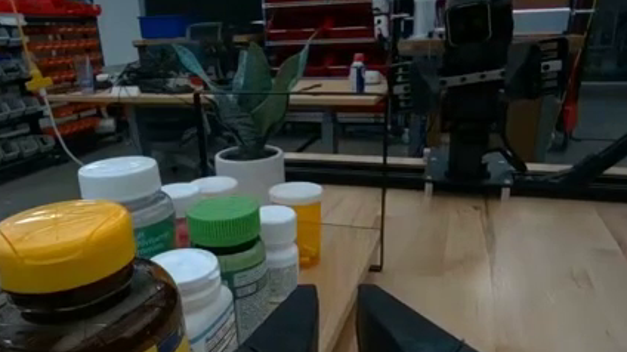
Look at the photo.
Prompt: What's the remaining forward stroke to the yellow cap @ column 62, row 244? In centimetres, please.
Response: 4.2 centimeters

Prompt: Is the yellow cap @ column 62, row 244 on the gripper's line, within 4 centimeters? True or false?
Response: false

